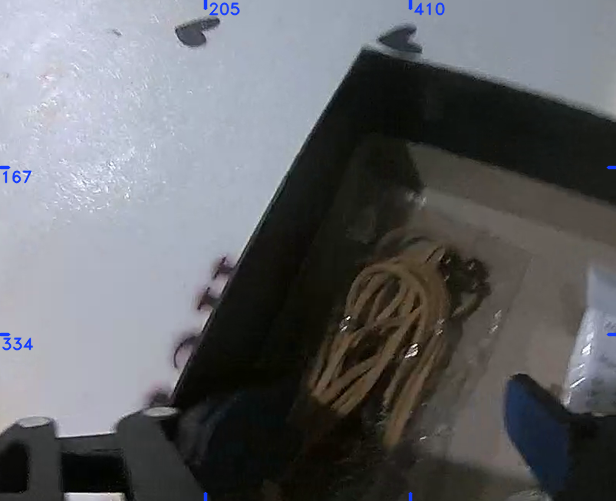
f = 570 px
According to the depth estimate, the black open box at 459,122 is 197 mm from the camera.
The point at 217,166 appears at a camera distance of 255 mm.
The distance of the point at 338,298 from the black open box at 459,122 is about 78 mm.
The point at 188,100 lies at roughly 277 mm from the camera.
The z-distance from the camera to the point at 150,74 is 291 mm.
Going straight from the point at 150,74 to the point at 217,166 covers 81 mm.
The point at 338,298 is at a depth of 208 mm.
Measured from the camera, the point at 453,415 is 188 mm away.
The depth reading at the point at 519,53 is 278 mm.
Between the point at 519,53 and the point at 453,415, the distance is 196 mm.
